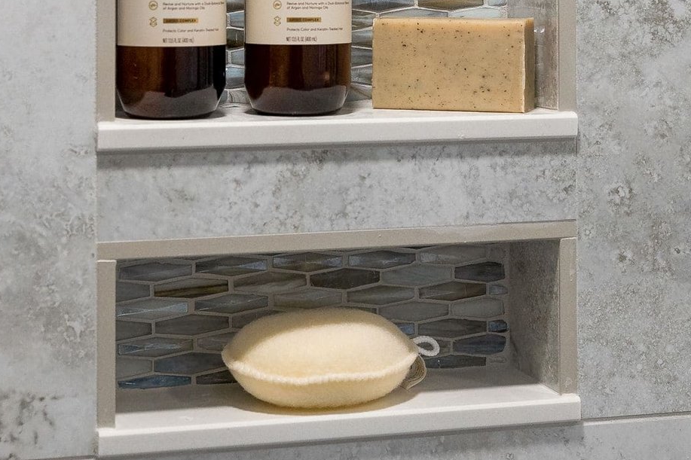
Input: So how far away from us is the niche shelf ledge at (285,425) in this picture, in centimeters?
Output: Somewhere near 98.9 cm.
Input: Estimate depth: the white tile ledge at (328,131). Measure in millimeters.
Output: It's roughly 995 mm from the lens.
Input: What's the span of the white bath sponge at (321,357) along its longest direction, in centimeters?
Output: I'd say 12.1 cm.
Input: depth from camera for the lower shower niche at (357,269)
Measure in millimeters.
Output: 1105 mm from the camera.
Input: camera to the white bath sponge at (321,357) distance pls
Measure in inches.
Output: Somewhere near 39.1 in.
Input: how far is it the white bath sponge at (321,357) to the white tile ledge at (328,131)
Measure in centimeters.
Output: That's roughly 14.1 cm.
